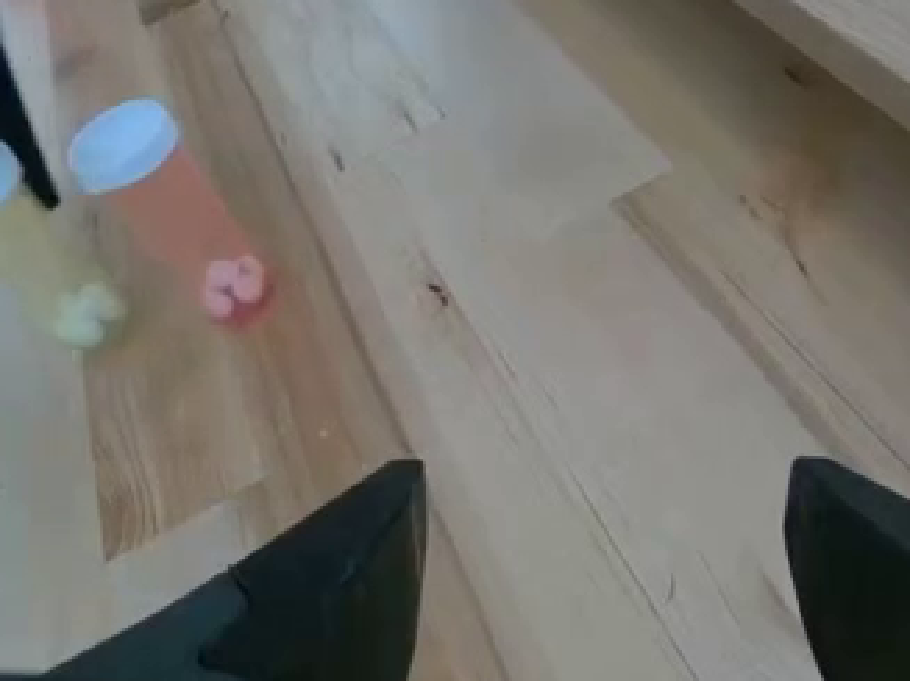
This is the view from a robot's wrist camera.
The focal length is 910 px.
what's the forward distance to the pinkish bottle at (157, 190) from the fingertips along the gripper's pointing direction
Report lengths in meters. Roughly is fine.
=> About 0.13 m.
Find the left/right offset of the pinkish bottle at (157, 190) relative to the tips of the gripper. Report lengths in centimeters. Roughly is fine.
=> 10 cm to the left.
